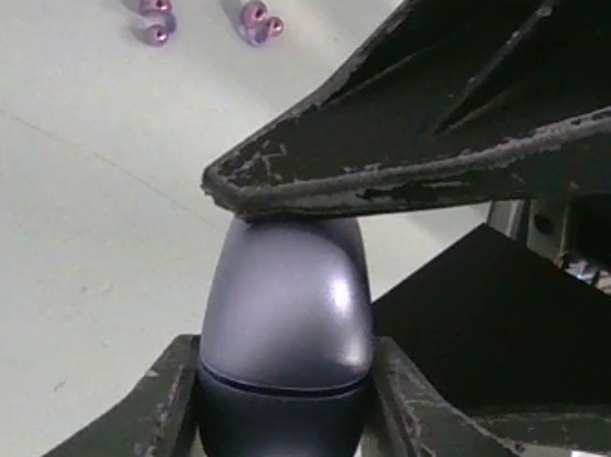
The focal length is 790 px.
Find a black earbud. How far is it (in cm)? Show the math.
Location: (284, 364)
Opposite edges: (198, 357), (372, 357)
Apparent size = 372 - 198 = 174 px
Real size ~ 2.8 cm
Depth = focal length * real size / apparent size = 790 * 2.8 / 174 = 12.7 cm
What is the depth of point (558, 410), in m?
0.16
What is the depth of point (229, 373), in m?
0.12
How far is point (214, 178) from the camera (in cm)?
13.1
